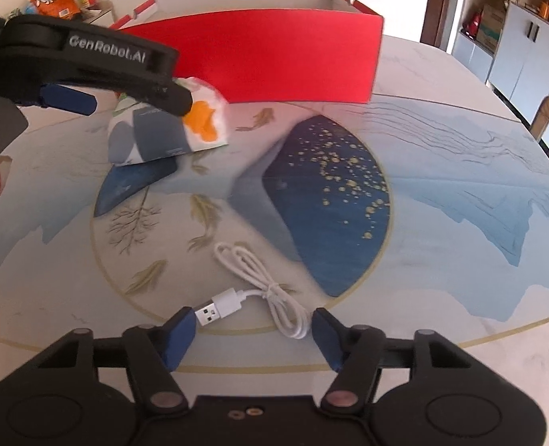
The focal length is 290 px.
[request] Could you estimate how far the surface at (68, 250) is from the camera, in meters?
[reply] 0.197
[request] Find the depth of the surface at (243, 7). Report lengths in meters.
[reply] 0.376
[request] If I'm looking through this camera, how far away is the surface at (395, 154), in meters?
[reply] 0.262
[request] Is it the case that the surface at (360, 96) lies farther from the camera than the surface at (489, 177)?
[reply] yep
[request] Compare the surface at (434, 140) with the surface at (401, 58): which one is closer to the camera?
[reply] surface at (434, 140)
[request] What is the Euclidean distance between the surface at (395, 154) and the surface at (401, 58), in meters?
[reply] 0.290
